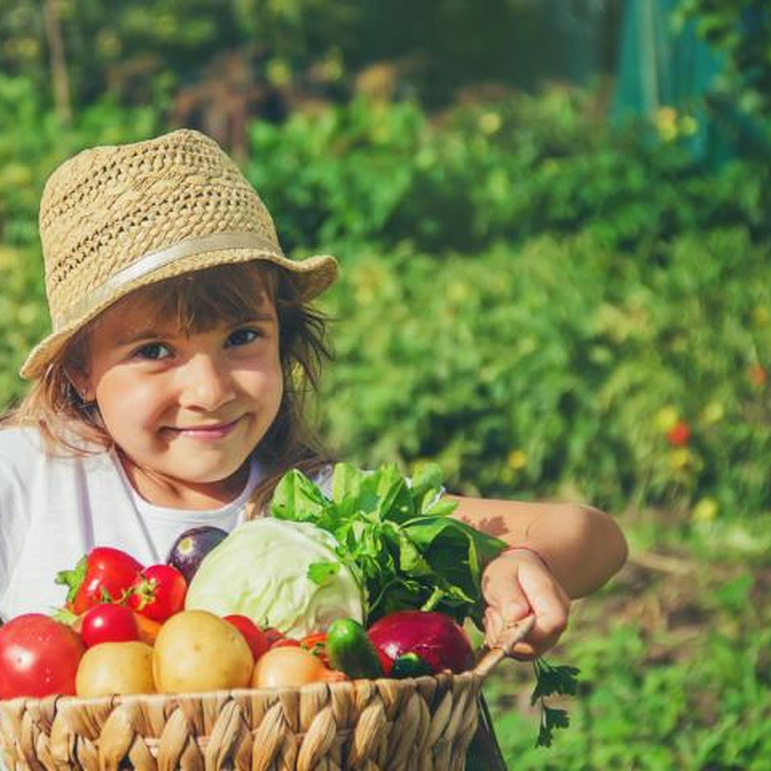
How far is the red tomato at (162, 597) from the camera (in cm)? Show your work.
Edge pixels: (159, 564), (159, 623)
True span ≈ 8.9 cm
Span in the image = 623 − 564 = 59 px
Focal length ≈ 1510 px
Depth = focal length × true span / span in the image = 1510 × 8.9 / 59 = 227.8 cm
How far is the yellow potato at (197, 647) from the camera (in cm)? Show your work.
Edge pixels: (151, 657), (254, 657)
True span ≈ 12.9 cm
Span in the image = 254 − 151 = 103 px
Depth = focal length × true span / span in the image = 1510 × 12.9 / 103 = 189.1 cm
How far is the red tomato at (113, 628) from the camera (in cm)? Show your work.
Edge pixels: (79, 628), (137, 619)
True span ≈ 8.0 cm
Span in the image = √((137 − 79)² + (628 − 619)²) = 59 px
Depth = focal length × true span / span in the image = 1510 × 8.0 / 59 = 204.7 cm
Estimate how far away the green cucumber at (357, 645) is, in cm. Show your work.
Edge pixels: (353, 619), (353, 679)
True span ≈ 7.4 cm
Span in the image = 679 − 619 = 60 px
Depth = focal length × true span / span in the image = 1510 × 7.4 / 60 = 186.2 cm
